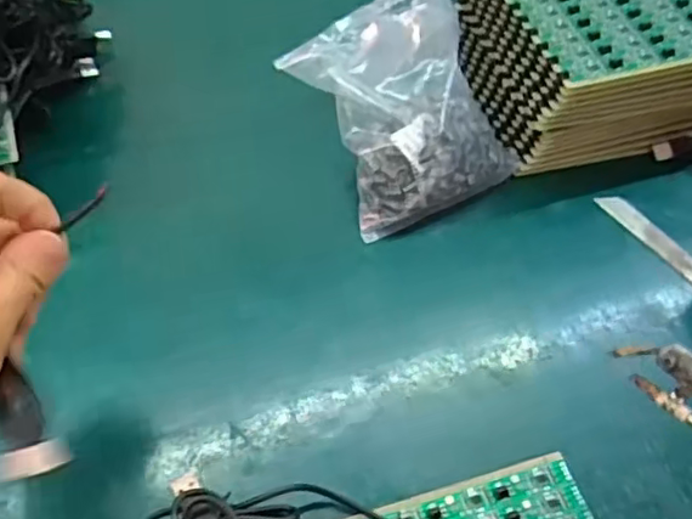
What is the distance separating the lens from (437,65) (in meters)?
0.443

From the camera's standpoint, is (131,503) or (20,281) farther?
(131,503)

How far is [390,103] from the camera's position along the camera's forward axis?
46.0 centimetres

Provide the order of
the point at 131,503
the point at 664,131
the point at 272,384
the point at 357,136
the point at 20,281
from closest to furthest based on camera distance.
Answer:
the point at 20,281, the point at 131,503, the point at 272,384, the point at 357,136, the point at 664,131

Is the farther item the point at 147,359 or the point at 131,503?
the point at 147,359

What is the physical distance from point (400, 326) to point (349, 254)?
59 millimetres

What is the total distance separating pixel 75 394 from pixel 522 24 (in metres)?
0.354

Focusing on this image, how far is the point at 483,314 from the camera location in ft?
1.422

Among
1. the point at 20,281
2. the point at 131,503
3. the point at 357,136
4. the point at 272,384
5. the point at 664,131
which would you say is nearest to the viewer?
the point at 20,281

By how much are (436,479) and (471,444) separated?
27mm

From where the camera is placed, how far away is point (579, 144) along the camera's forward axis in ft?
1.554

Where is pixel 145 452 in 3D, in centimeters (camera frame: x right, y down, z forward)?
(-10.7, 10.3, 36.9)

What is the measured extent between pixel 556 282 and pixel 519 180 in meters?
0.082

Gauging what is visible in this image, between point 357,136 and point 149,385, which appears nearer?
point 149,385

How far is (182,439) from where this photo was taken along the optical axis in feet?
1.224

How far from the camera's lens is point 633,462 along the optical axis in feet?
1.251

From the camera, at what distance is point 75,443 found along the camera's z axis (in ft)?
1.201

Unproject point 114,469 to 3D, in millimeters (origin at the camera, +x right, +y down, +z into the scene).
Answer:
(-122, 110, 364)

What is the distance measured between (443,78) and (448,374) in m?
0.186

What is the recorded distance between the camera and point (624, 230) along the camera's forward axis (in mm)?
470

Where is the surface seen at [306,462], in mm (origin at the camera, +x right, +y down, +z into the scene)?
(-21, 108, 372)

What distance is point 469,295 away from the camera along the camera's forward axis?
1.439 ft

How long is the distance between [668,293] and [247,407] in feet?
0.883
